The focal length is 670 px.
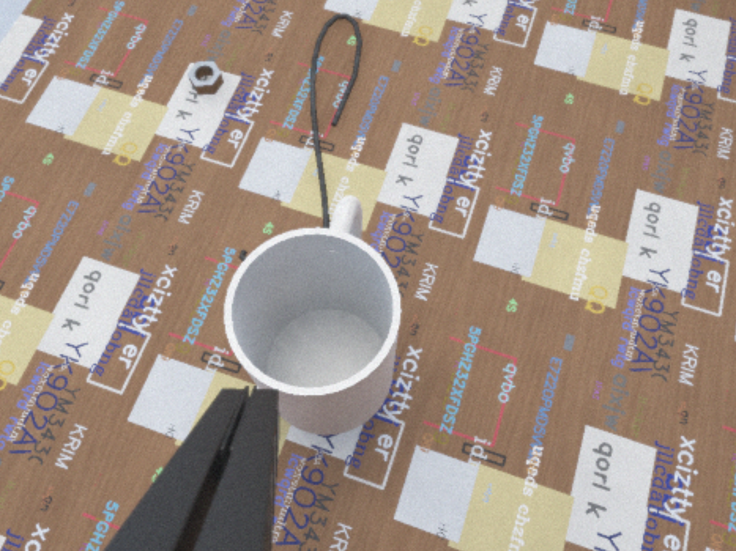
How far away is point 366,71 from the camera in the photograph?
44.9 cm

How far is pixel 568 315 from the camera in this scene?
0.386 metres

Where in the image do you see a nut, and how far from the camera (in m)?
(202, 71), 0.444 m

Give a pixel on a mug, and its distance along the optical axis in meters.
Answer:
(317, 323), 0.381 meters

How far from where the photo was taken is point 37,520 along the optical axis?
0.347m

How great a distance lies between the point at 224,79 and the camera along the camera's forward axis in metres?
0.448

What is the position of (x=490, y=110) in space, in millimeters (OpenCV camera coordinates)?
(80, -108, 437)

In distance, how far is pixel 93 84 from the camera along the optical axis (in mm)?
447

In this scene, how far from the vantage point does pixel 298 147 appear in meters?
0.428

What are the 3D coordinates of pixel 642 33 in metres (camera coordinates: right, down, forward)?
(0.188, -0.167, 0.460)

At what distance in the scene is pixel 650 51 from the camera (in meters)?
0.455

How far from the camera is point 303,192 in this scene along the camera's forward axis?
416 millimetres
